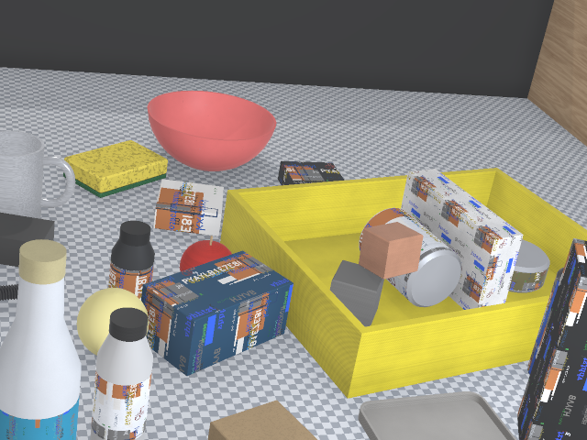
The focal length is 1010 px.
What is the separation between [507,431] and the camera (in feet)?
3.066

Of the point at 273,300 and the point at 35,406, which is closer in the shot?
the point at 35,406

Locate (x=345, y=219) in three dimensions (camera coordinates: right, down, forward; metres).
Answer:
(0.064, -0.001, 1.248)

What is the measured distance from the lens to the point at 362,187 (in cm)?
123.7

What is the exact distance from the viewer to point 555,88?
1793 mm

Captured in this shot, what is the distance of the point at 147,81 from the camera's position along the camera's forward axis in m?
1.644

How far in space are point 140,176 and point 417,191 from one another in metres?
0.358

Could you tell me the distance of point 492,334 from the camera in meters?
1.019

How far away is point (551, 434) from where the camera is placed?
0.895 metres

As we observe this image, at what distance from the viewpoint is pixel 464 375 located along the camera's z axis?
1026 millimetres

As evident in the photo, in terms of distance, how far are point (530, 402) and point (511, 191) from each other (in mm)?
444

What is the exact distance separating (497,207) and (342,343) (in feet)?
1.515

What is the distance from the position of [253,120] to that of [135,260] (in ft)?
1.591

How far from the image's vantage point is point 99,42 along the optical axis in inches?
63.72

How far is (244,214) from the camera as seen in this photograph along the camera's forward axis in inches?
44.11

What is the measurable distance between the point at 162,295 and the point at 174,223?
0.255 m

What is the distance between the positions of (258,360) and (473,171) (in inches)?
18.51

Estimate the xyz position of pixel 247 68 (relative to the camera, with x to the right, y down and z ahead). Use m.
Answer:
(-0.078, -0.257, 1.706)

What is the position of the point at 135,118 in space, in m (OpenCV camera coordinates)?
(-0.234, -0.150, 1.495)
